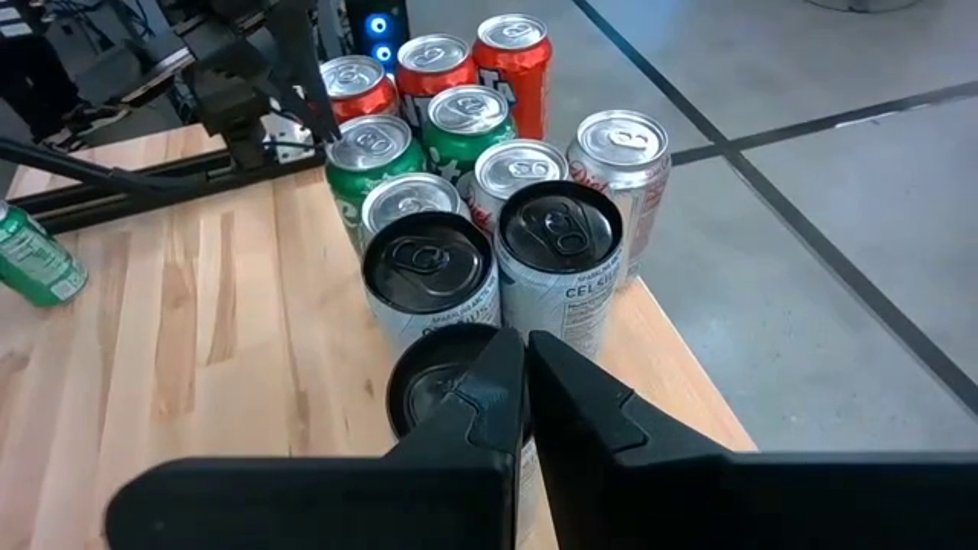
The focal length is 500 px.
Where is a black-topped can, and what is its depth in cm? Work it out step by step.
Position in the image: (558, 229)
Opposite edges: (496, 248), (614, 278)
Size in pixels = √((614 - 496)² + (278 - 248)²) = 122 px
Real size ≈ 5.1 cm
Depth = focal length · real size / size in pixels = 500 · 5.1 / 122 = 20.9 cm
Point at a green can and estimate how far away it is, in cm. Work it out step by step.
Position in the image: (378, 153)
Opposite edges: (338, 203), (404, 123)
Size in pixels = √((404 - 338)² + (203 - 123)²) = 104 px
Real size ≈ 6.6 cm
Depth = focal length · real size / size in pixels = 500 · 6.6 / 104 = 31.7 cm
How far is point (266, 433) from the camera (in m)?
0.473
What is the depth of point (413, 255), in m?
0.206
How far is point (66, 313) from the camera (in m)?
0.574
